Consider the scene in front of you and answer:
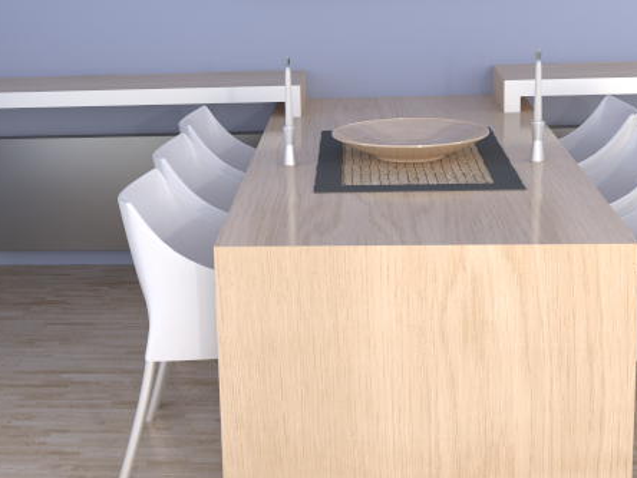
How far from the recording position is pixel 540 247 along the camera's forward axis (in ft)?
10.1

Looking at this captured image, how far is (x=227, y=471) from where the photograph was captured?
325 cm

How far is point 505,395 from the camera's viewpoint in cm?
316

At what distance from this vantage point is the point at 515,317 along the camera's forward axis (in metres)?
3.11

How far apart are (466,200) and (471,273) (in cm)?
46

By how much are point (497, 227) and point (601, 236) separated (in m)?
0.25

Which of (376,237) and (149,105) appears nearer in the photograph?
(376,237)

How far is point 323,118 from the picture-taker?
4857 mm

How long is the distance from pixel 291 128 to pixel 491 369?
1175 millimetres

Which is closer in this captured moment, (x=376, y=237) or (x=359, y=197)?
(x=376, y=237)

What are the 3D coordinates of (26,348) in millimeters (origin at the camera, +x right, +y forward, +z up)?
(-1051, 4527, -394)

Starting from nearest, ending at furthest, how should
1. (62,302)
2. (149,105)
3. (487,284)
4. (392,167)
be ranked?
(487,284) < (392,167) < (62,302) < (149,105)

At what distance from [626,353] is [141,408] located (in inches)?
48.7

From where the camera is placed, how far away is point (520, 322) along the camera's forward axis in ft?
10.2

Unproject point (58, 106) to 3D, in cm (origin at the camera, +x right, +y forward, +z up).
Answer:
(-112, 539, 57)

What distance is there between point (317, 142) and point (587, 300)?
1506mm

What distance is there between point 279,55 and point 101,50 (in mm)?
757

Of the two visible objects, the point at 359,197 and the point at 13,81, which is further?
the point at 13,81

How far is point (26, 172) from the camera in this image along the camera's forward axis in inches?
212

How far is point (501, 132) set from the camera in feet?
14.7

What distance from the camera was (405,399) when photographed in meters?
3.18

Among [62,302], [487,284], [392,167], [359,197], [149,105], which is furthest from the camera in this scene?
[149,105]

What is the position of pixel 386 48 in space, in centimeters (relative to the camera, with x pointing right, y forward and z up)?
(28, 528, 79)
